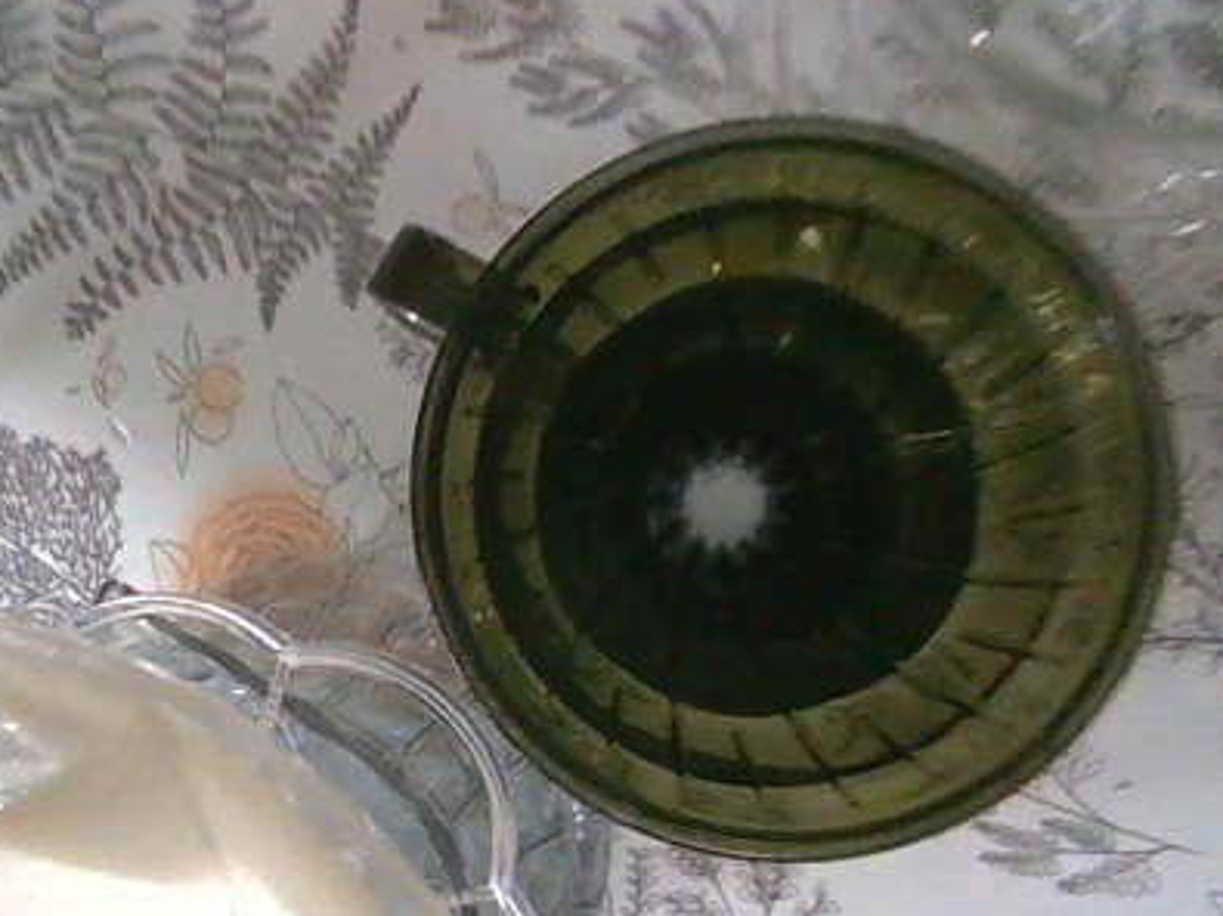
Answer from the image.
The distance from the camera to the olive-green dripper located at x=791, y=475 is 24.1 centimeters.
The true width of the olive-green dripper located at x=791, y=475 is 10.3 centimeters.
